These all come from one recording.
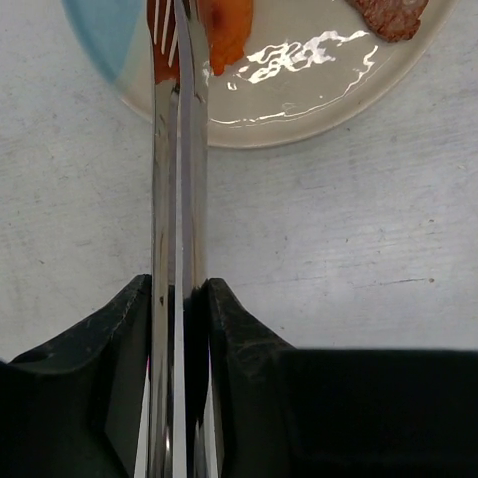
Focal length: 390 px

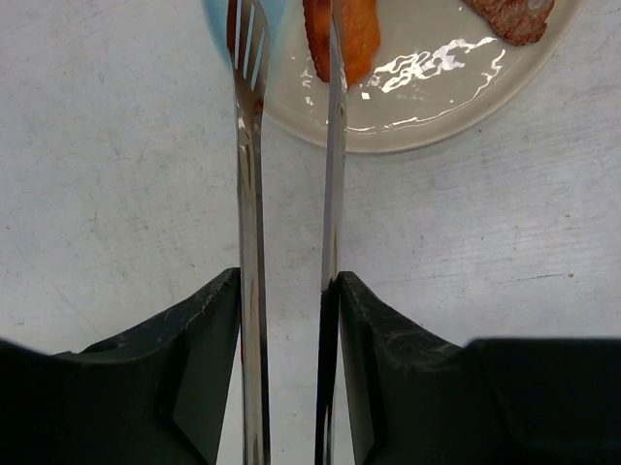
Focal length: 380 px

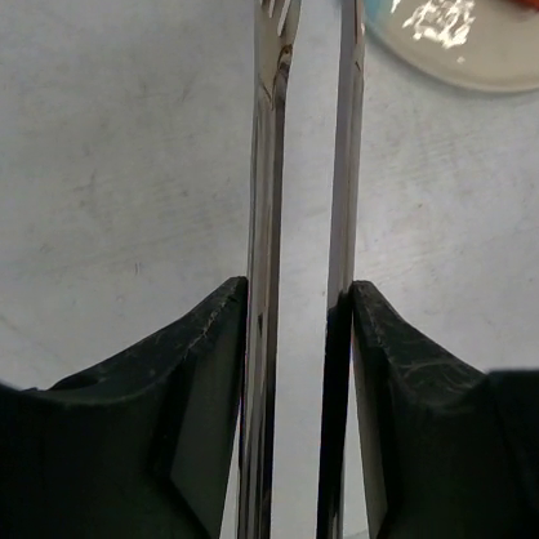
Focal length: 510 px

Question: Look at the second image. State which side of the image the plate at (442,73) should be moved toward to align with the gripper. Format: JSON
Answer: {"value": "left"}

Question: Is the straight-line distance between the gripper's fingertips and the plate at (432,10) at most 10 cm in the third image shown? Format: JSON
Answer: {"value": false}

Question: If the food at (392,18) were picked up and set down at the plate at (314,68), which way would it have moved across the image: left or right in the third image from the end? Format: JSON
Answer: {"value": "left"}

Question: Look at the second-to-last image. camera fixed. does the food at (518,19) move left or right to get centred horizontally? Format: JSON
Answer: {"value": "left"}

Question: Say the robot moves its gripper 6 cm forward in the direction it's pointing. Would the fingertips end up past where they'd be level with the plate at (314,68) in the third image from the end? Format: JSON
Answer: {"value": false}

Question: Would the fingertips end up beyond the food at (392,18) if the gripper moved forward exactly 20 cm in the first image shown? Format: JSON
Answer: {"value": true}

